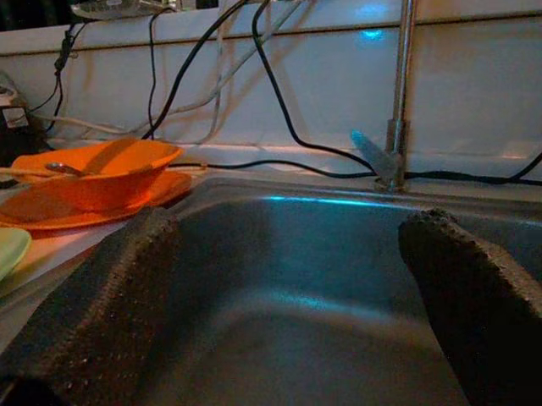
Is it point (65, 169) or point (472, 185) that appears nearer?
point (65, 169)

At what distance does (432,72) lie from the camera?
41.7cm

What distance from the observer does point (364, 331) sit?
1.391 feet

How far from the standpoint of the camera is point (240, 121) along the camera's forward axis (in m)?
0.541

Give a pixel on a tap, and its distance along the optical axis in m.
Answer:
[398,93], 0.394 m

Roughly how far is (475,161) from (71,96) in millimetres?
683

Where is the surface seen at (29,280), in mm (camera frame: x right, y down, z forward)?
(-199, 67, 274)

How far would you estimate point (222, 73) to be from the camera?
1.671 feet

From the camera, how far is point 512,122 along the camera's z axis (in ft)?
1.339

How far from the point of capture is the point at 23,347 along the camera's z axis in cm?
5.3

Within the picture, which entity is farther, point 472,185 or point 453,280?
point 472,185

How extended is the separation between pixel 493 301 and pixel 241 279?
0.415m

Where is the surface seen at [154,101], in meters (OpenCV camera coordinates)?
(-0.196, -0.162, 0.562)

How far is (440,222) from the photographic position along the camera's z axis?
84 mm

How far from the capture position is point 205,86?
1.748ft

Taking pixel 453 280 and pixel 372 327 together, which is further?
pixel 372 327

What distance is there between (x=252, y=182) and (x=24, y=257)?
27.8 cm

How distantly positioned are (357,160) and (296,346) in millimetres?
256
